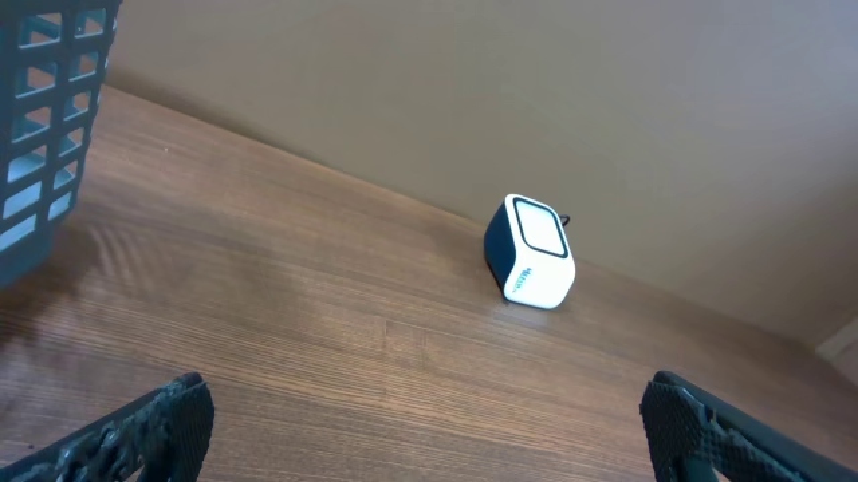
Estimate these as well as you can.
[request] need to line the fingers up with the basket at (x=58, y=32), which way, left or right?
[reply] left
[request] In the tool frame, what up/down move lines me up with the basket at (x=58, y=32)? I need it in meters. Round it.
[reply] 0.07 up
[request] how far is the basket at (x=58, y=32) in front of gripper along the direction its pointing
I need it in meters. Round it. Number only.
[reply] 0.16
